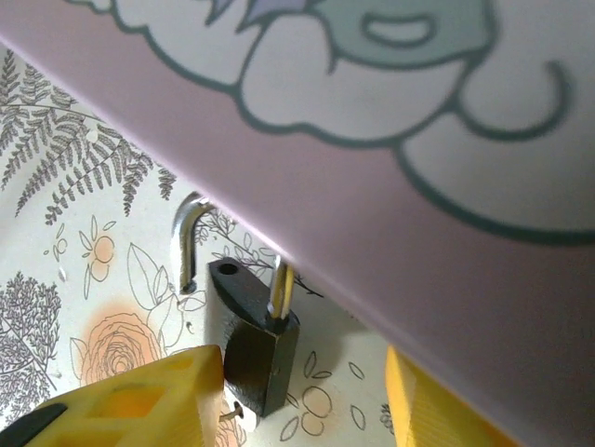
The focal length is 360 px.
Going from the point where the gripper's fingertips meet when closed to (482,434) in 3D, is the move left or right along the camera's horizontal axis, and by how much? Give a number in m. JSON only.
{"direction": "right", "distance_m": 0.027}

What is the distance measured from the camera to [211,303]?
97 mm

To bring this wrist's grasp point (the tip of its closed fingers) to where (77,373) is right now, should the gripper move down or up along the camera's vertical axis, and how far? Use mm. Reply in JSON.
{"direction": "down", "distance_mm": 22}

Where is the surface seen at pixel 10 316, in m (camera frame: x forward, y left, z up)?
(0.156, 0.126, -0.040)

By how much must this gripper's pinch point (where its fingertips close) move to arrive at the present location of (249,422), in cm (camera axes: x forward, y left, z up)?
(1.6, 1.6, -2.4)

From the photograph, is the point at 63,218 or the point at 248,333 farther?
the point at 63,218

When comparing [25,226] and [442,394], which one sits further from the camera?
[25,226]

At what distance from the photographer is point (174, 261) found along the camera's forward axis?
126 millimetres

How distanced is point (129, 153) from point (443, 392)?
0.133 m

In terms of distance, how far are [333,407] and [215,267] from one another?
0.051 m

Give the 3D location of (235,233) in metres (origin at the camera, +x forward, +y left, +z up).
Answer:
(0.118, 0.021, -0.003)

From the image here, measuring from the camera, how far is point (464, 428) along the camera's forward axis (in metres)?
0.056

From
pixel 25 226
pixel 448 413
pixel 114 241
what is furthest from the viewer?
pixel 25 226

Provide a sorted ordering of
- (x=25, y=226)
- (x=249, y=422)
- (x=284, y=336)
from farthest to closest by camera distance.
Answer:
(x=25, y=226), (x=249, y=422), (x=284, y=336)

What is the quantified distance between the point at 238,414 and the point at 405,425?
0.055 m

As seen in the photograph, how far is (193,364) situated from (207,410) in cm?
1.1

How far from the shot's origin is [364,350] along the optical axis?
9.9 cm

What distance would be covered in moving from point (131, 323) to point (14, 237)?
8.0 cm

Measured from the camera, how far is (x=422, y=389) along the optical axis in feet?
0.222

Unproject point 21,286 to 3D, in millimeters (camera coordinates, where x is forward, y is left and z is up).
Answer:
(155, 120, -27)

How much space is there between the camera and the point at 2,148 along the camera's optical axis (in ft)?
0.567

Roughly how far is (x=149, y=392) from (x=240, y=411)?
47mm

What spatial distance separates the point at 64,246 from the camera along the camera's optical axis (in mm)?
148

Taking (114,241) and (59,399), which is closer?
(59,399)

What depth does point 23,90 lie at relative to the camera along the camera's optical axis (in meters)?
0.172

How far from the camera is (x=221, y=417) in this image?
0.368 feet

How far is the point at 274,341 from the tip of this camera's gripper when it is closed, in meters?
0.015
